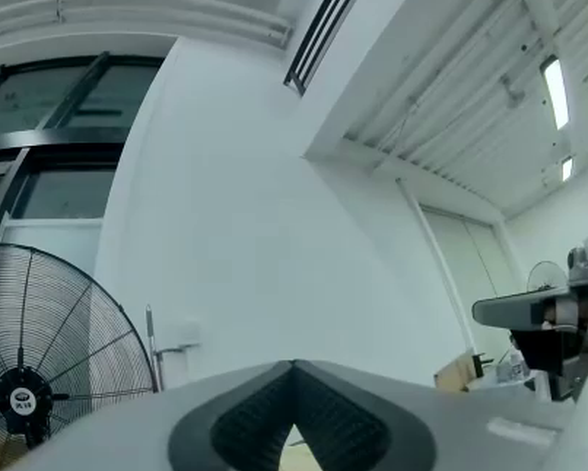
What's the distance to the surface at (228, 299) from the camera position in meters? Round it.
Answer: 0.9
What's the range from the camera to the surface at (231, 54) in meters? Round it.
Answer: 2.2
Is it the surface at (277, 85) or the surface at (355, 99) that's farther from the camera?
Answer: surface at (277, 85)
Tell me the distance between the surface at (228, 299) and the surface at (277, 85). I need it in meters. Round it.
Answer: 2.3
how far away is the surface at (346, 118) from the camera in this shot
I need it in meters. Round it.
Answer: 1.4
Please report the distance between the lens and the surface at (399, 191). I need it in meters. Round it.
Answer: 2.0
